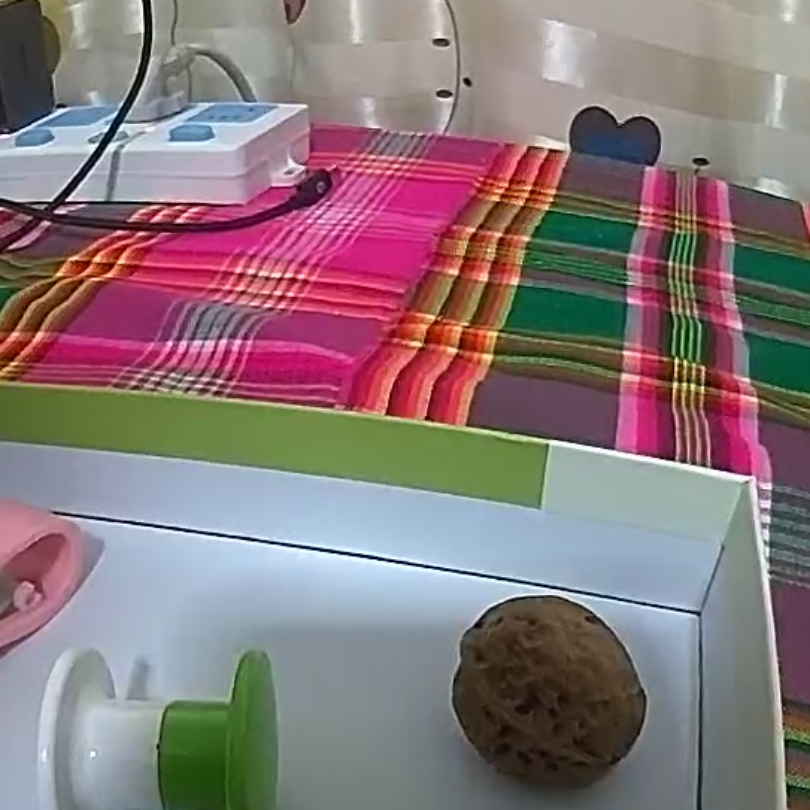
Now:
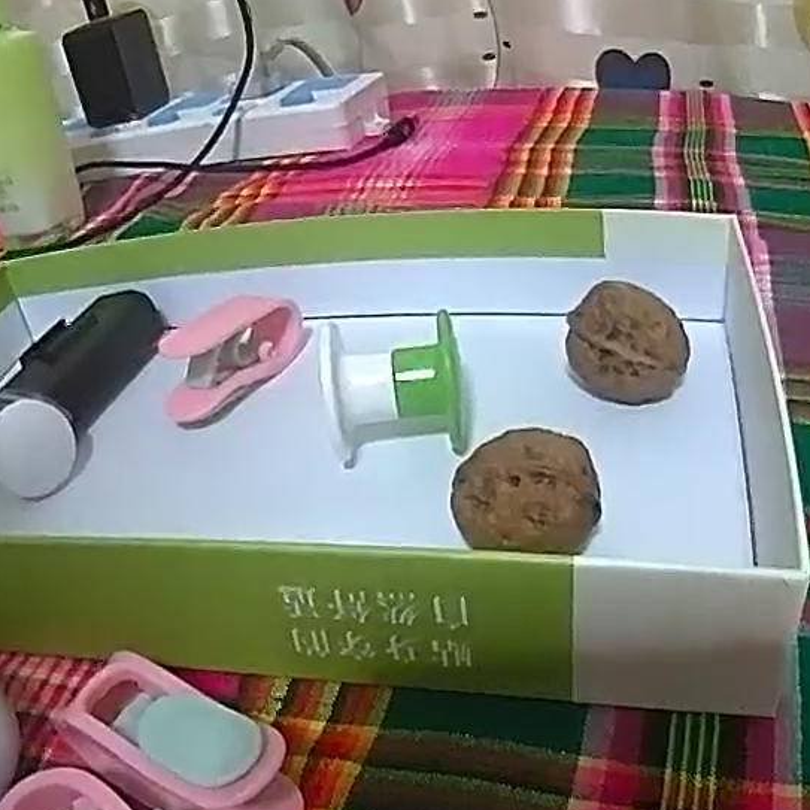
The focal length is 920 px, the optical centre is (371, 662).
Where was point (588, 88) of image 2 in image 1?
[557, 151]
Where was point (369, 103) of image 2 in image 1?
[280, 145]
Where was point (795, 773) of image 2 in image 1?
out of view
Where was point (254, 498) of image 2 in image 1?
out of view
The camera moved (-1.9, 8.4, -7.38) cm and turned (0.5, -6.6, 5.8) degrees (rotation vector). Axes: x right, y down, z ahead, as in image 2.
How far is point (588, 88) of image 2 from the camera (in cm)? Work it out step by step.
Match in image 1: (557, 151)
Lens distortion: too large to triangulate
Depth ≈ 45.0 cm
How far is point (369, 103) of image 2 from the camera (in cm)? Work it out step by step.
Match in image 1: (280, 145)
Lens distortion: too large to triangulate
Depth ≈ 42.7 cm
